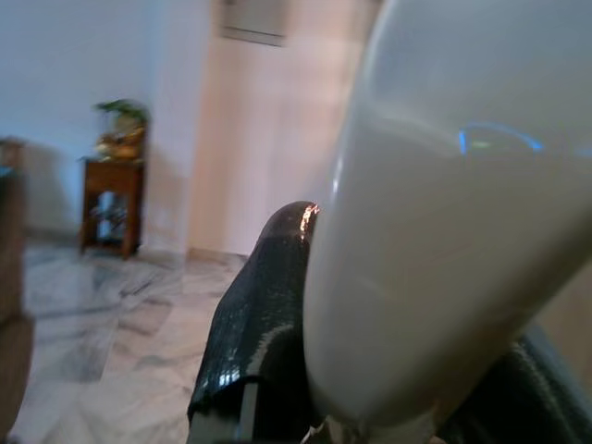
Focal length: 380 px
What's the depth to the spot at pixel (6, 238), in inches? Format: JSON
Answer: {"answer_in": 34.4}
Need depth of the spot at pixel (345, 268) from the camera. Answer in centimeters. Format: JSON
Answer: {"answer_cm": 6.2}
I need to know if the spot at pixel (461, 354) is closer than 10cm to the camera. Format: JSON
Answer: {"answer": true}
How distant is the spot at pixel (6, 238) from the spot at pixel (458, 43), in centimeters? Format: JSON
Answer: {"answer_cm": 108.3}
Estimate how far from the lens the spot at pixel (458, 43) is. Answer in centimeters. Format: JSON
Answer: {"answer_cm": 5.2}
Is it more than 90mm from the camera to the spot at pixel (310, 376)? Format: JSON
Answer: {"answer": false}
